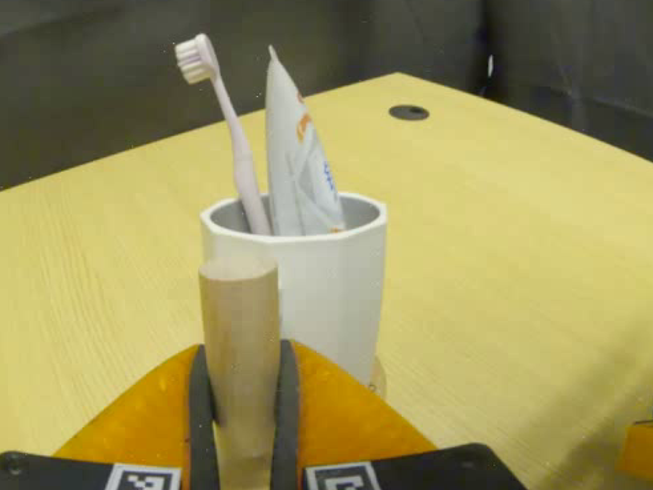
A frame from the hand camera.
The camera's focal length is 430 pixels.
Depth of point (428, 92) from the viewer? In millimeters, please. 737 mm
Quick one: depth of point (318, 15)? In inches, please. 26.8 in
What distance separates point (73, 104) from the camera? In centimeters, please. 49.5 cm
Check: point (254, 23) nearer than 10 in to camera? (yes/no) No
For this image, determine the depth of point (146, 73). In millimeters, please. 542 mm
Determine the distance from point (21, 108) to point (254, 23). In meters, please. 0.412 m
